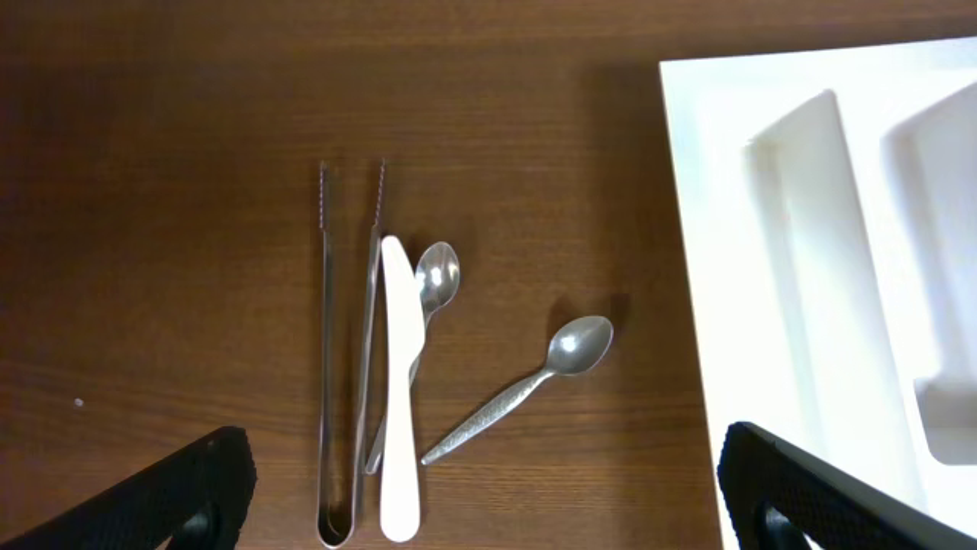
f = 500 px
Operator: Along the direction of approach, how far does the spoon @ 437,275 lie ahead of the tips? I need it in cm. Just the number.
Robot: 19.2
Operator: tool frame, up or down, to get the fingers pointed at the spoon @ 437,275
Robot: down
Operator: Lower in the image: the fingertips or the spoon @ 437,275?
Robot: The fingertips
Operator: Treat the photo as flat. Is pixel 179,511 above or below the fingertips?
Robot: Below
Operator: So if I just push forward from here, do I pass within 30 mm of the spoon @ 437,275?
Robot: No
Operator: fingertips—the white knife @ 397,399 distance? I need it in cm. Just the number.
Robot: 20.8
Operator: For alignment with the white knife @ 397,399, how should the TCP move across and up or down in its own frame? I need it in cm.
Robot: left 5.4, down 12.1
